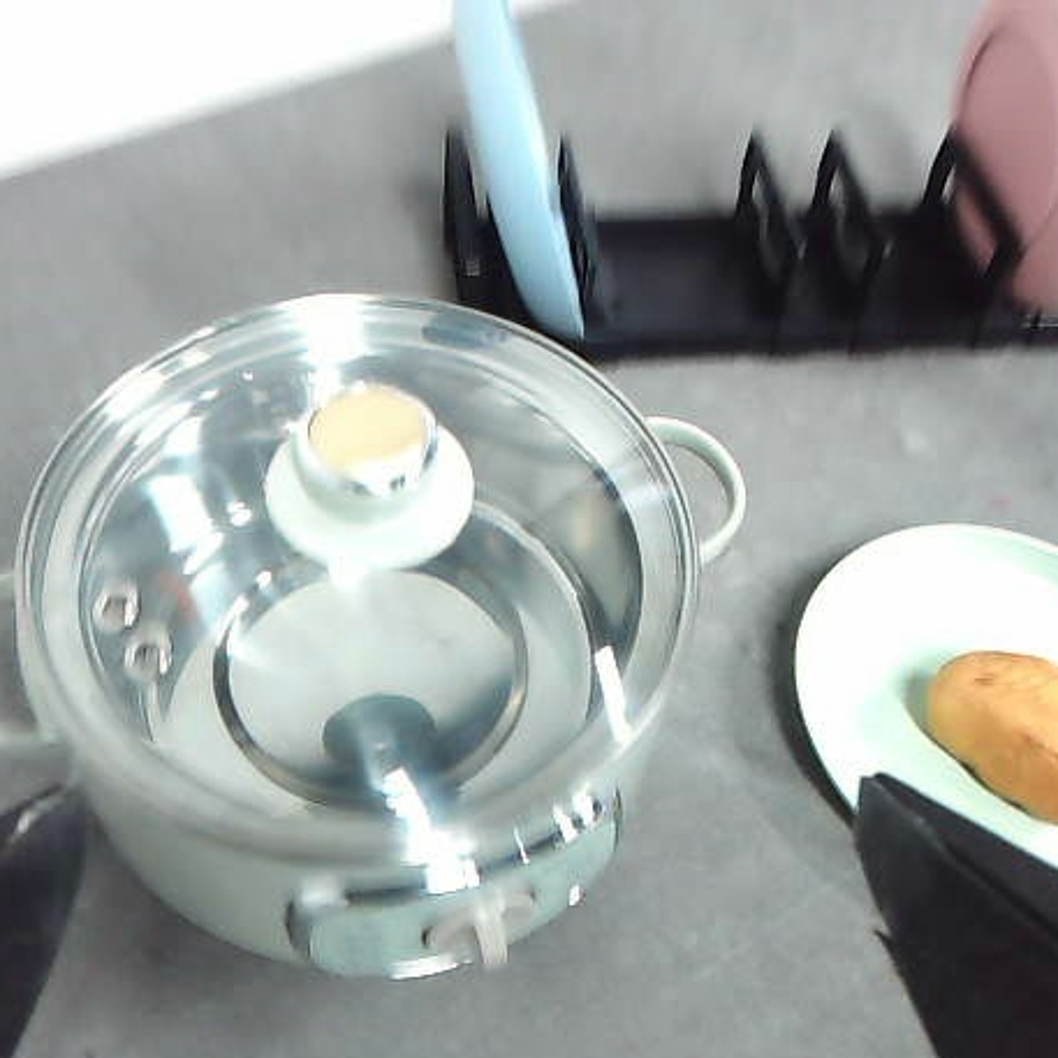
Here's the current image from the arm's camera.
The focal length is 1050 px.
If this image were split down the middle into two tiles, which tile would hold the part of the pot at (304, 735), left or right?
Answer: Left.
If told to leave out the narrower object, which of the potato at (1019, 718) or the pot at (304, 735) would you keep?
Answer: The pot.
